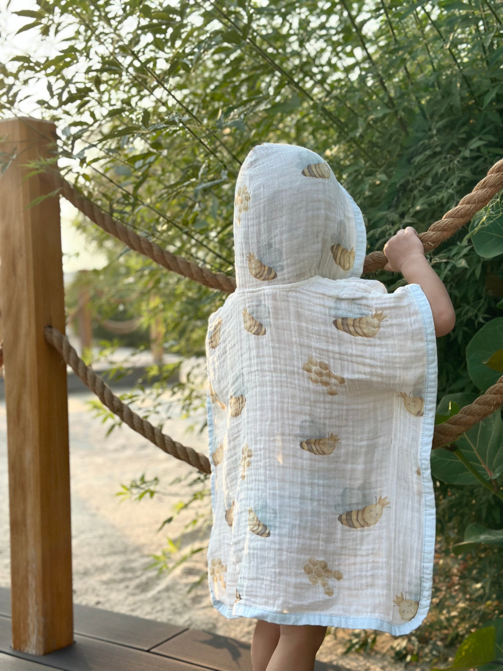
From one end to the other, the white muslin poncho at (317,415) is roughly 2.4 ft.
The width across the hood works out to 0.6 ft.
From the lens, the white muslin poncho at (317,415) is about 4.8 ft away.
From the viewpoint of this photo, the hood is 4.9 ft away.
